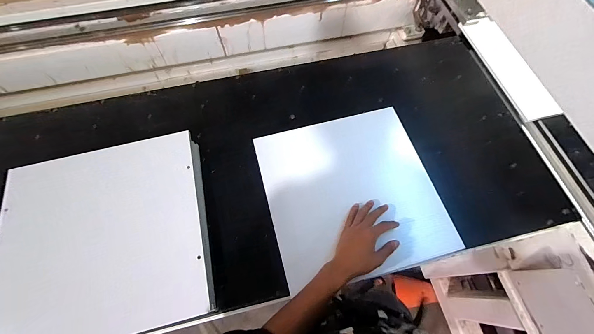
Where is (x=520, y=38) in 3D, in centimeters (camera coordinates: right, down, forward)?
(52.1, -29.8, 62.9)

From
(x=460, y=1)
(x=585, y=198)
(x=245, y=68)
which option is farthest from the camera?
(x=245, y=68)

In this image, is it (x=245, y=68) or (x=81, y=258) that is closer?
(x=81, y=258)

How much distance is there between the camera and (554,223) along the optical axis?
59.4 centimetres

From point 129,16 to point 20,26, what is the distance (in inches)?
11.29

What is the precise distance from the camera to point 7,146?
71.7 centimetres

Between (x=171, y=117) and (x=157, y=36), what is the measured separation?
1.258 feet

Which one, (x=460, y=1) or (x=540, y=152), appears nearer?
(x=540, y=152)

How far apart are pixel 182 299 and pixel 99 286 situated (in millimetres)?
573

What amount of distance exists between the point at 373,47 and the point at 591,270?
101.0 cm

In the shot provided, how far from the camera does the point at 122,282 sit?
124.4 cm

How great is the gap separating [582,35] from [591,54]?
41 millimetres

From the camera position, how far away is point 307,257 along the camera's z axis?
58.4 cm

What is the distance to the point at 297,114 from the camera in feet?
2.349

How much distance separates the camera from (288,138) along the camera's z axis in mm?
685

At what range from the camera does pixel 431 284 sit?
127.6 cm

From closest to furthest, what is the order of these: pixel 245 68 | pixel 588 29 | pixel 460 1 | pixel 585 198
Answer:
1. pixel 588 29
2. pixel 585 198
3. pixel 460 1
4. pixel 245 68

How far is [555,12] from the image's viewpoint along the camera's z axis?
55.2 cm

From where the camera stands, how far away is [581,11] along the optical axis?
0.510 m

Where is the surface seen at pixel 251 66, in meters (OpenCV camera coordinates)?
(-0.186, -0.416, 1.114)

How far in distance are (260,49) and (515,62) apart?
0.815m

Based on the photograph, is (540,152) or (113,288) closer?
(540,152)

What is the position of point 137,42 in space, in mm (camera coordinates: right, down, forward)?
(-521, -407, 884)
